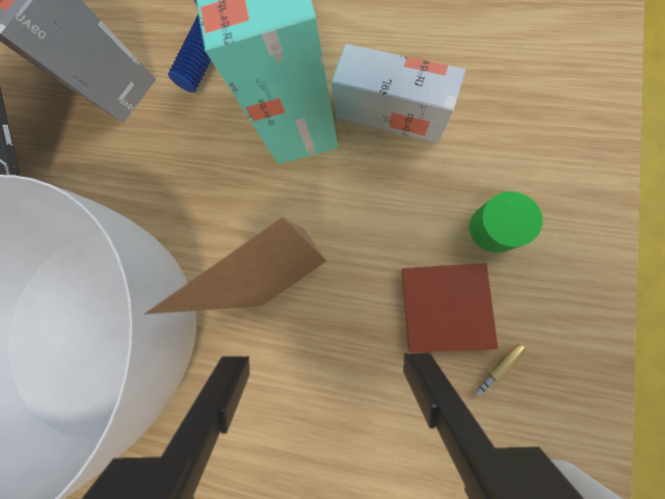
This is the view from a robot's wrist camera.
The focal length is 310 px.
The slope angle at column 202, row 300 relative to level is 90°.
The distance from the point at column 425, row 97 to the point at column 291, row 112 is 7.7 centimetres.
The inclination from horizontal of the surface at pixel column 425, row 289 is 0°.
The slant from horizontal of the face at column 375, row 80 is 0°.
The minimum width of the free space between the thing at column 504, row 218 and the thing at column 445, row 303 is 0.9 centimetres.
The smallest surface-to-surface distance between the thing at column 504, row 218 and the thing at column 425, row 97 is 5.2 centimetres.
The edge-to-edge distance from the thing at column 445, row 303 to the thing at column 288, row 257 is 4.9 centimetres.
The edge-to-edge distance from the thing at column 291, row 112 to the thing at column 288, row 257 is 5.0 centimetres.
